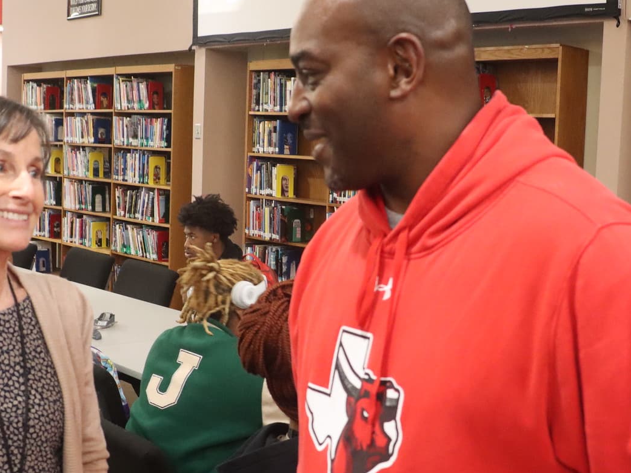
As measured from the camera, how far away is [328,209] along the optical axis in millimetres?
6304

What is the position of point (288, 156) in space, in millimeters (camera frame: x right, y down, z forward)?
(-190, -551, 6418)

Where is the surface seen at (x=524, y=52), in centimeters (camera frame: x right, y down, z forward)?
(110, -97, 497)

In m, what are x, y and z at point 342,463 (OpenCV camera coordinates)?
(0.03, 0.26, 1.04)

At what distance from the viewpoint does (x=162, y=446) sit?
2477 millimetres

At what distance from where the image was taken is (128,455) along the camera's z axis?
85.9 inches

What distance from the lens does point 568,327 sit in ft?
2.82

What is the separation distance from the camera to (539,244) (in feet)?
2.92

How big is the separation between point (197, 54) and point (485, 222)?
639 centimetres

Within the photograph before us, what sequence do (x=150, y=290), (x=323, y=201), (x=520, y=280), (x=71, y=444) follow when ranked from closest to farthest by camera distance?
1. (x=520, y=280)
2. (x=71, y=444)
3. (x=150, y=290)
4. (x=323, y=201)

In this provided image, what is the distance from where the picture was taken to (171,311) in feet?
15.5

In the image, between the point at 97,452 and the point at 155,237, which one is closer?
the point at 97,452

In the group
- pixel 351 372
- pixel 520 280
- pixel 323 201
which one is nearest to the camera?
pixel 520 280

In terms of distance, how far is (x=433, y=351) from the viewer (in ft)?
3.09

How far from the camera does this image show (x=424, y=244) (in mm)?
1016

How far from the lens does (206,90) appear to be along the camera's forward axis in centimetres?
705

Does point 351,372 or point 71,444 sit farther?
point 71,444

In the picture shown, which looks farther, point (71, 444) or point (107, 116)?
point (107, 116)

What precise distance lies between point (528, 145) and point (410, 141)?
0.13 m

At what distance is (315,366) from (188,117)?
6.44 metres

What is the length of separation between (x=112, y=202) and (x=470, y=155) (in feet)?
24.5

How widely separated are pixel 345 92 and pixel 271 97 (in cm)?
561

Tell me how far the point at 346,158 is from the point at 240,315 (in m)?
1.52
